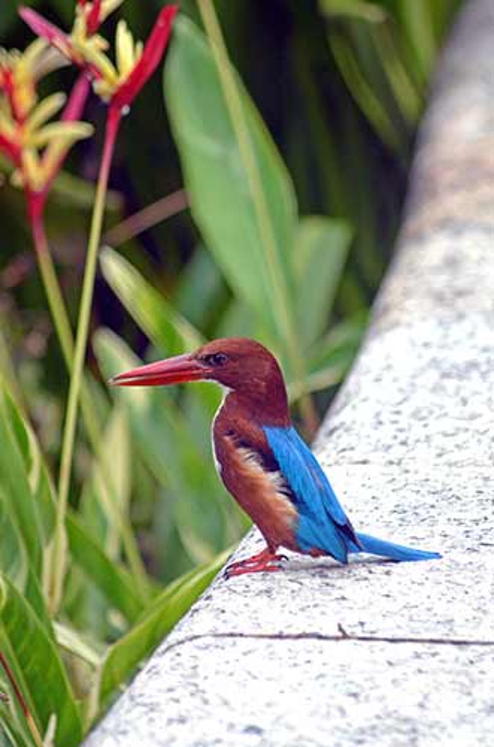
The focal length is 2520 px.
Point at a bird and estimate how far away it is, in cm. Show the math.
Location: (266, 457)
Edge pixels: (191, 353), (344, 562)
Size in the image = √((344 − 191)² + (562 − 353)²) = 259 px
Actual size ≈ 14.4 cm
Distance = focal length × actual size ÷ size in the image = 2520 × 14.4 ÷ 259 = 140.1 cm
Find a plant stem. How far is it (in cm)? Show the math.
Location: (81, 359)
Edge pixels: (54, 605), (112, 108)
Size in the image = √((112 − 54)² + (605 − 108)²) = 500 px
Actual size ≈ 33.0 cm
Distance = focal length × actual size ÷ size in the image = 2520 × 33.0 ÷ 500 = 166.3 cm
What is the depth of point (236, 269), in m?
2.271
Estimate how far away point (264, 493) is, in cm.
140.3
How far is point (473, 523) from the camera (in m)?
1.531
